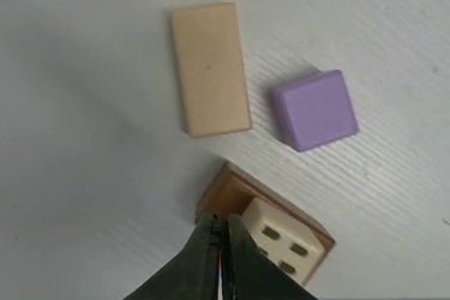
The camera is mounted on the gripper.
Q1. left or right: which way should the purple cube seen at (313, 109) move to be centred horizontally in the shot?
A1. Left

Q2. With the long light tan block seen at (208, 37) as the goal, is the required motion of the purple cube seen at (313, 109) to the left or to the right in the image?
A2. Left

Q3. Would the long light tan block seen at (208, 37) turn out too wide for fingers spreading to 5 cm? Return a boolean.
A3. False

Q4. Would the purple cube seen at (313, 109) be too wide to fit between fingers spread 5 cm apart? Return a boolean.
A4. False

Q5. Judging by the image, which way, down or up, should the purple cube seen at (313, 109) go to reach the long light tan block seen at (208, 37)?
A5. Up

